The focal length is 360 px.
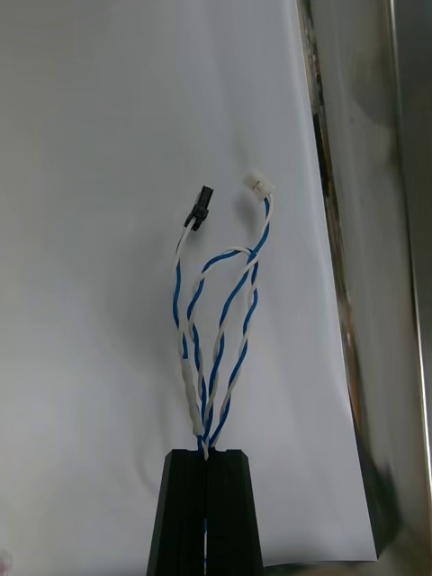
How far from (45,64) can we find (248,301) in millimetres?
98

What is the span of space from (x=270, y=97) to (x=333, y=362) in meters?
0.095

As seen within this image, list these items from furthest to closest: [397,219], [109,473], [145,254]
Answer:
[109,473] → [145,254] → [397,219]

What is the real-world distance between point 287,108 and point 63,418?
0.137 meters

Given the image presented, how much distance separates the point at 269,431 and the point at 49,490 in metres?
0.096

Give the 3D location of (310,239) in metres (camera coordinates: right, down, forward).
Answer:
(0.035, -0.016, 0.122)

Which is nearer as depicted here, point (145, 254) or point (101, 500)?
point (145, 254)

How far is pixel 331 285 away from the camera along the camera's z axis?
126mm

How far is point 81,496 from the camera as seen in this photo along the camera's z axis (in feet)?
0.490

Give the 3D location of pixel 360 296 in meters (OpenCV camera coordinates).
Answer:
(0.052, 0.003, 0.121)

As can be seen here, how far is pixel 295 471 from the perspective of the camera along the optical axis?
0.148 meters

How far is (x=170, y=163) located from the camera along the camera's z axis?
0.113 m

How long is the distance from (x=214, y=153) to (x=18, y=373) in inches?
4.19

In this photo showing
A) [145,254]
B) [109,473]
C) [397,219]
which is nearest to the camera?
[397,219]

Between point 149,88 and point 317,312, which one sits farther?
point 317,312

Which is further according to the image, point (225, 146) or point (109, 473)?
point (109, 473)

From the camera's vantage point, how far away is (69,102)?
107 mm

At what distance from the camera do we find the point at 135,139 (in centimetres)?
11.1

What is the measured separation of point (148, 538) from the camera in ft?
0.513

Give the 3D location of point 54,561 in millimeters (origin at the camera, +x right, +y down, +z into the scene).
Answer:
(-70, 124, 159)

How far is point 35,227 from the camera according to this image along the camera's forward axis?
11.8 centimetres

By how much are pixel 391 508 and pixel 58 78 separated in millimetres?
199

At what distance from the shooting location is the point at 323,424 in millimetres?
142
